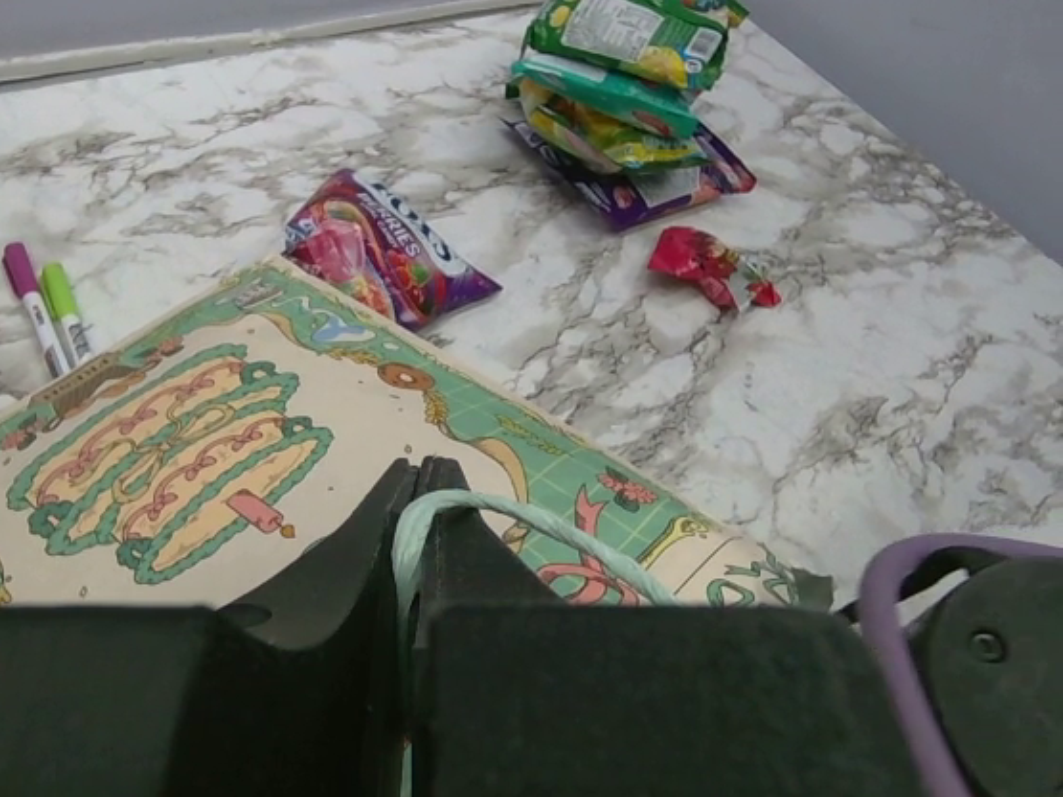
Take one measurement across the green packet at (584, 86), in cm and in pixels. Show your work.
Actual size ~ 13.3 cm
Edges: (514, 65), (697, 121)
Size in pixels = sqrt((697 - 514)**2 + (121 - 65)**2) = 191 px
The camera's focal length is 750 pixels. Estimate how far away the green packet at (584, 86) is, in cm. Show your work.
Distance from the camera = focal length * actual size / size in pixels = 750 * 13.3 / 191 = 52.2 cm
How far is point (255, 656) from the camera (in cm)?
3.9
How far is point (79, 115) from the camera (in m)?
0.530
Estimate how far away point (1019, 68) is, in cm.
66.2
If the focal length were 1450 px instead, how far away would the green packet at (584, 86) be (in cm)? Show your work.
Distance from the camera = focal length * actual size / size in pixels = 1450 * 13.3 / 191 = 101.0 cm
